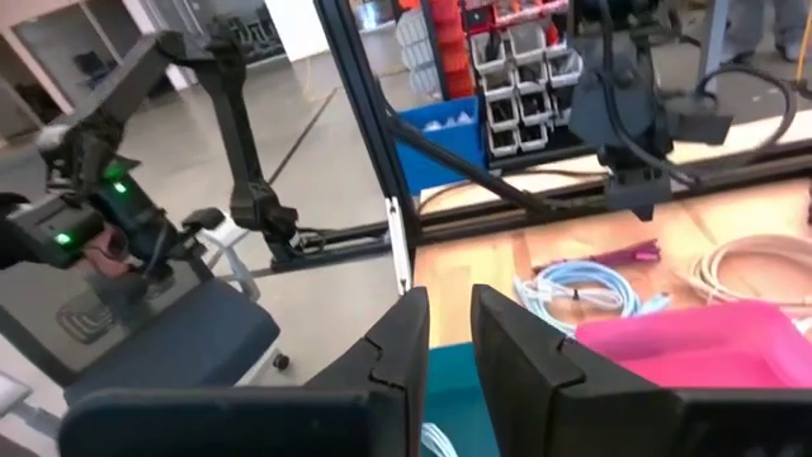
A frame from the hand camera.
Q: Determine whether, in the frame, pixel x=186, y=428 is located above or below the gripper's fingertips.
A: below
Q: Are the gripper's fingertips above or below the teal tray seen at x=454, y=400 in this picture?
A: above
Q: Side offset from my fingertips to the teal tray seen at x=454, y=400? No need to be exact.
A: right: 4 centimeters
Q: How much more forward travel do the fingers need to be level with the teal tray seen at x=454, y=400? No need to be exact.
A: about 28 centimeters
